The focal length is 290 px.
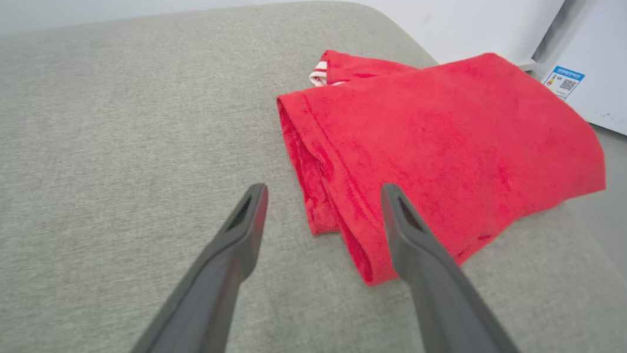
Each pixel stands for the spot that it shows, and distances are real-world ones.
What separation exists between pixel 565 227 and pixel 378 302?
0.450 ft

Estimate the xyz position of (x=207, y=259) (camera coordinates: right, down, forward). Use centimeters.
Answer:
(-2.7, 2.1, 7.6)

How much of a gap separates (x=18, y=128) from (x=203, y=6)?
0.41 metres

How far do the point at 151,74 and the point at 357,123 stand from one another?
185mm

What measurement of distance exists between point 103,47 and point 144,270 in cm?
24.9

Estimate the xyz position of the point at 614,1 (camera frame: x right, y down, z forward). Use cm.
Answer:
(61.2, -35.6, 54.1)

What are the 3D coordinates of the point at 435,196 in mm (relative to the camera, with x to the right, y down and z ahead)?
(68, 11, 162)

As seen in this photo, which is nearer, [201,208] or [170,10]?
[201,208]

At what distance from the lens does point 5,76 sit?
9.74 inches

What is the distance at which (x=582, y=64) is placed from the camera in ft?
2.14

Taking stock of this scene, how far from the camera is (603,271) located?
163 millimetres

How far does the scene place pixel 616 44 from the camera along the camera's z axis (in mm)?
590

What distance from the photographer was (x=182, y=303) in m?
0.07

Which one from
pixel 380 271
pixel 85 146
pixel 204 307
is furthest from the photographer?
pixel 85 146

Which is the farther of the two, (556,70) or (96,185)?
(556,70)

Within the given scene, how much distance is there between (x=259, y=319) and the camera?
0.460 feet

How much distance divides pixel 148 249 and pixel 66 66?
21.7 centimetres

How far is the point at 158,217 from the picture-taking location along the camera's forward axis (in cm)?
16.6

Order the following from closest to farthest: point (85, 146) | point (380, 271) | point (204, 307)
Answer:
point (204, 307), point (380, 271), point (85, 146)

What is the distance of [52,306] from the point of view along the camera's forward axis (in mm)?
137

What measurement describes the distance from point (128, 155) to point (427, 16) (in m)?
0.66

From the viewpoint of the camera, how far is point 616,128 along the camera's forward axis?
717mm

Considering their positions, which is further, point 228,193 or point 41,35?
point 41,35
